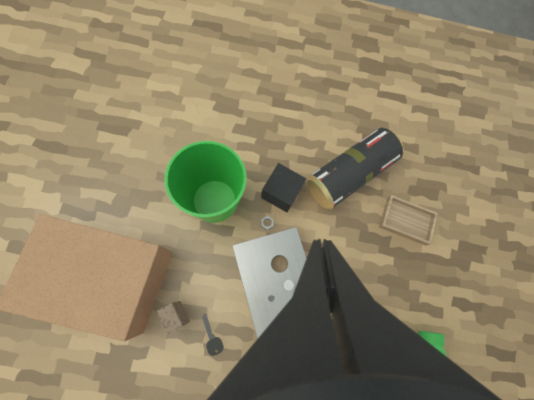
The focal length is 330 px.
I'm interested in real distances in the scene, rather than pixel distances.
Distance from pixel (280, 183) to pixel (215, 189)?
9.2 cm
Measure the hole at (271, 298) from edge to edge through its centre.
0.8 cm
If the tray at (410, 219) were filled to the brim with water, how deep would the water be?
1.1 cm
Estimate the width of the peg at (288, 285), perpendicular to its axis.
1.2 cm
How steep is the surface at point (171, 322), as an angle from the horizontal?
0°
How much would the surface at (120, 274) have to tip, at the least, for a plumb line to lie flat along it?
90°
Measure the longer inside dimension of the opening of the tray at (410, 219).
6.4 cm
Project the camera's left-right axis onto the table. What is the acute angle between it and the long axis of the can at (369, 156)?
36°
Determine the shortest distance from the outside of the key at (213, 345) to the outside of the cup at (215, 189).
11.3 cm
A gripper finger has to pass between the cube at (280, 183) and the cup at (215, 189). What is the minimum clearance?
2.6 cm
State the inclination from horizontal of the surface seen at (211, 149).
82°
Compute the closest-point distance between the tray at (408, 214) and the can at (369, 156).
3.4 cm
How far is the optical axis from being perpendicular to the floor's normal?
75°
